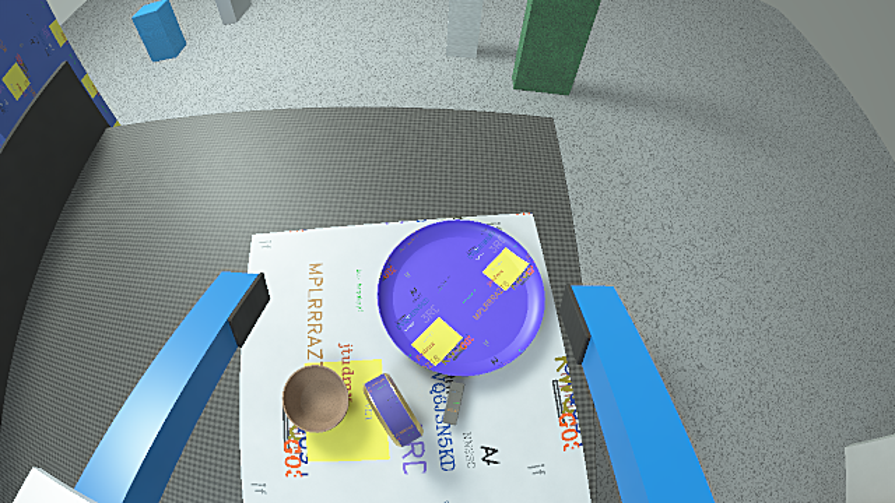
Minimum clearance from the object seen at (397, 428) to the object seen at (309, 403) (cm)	2.1
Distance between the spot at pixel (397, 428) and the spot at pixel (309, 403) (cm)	14.3
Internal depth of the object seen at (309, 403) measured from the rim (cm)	3.0
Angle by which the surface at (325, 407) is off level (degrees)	0
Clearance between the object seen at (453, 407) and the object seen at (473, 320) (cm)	0.7
